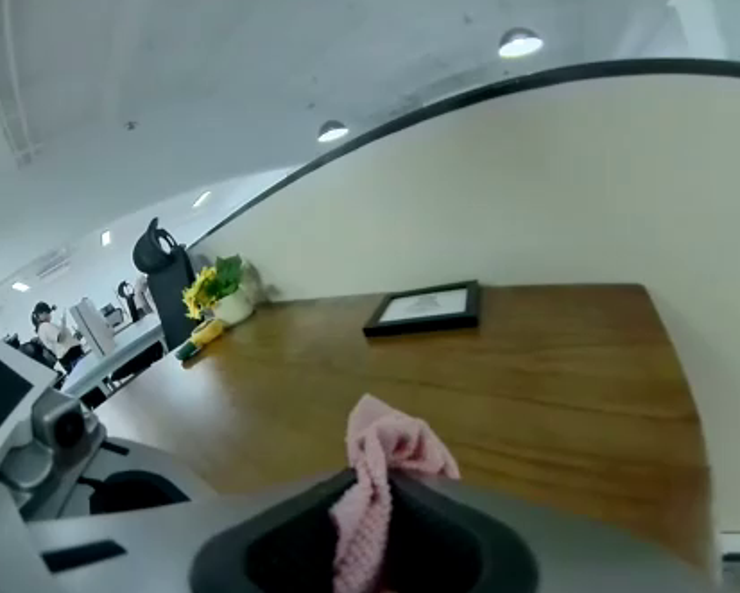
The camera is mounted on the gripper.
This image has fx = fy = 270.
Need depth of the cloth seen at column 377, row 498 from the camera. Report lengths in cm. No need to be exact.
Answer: Close to 8 cm.
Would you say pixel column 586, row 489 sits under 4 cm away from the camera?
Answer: No.
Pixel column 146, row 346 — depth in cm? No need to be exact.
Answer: Depth: 109 cm.
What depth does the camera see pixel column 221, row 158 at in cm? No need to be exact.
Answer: It's roughly 393 cm from the lens.
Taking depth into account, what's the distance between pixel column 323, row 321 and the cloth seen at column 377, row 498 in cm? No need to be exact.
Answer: It's about 42 cm.
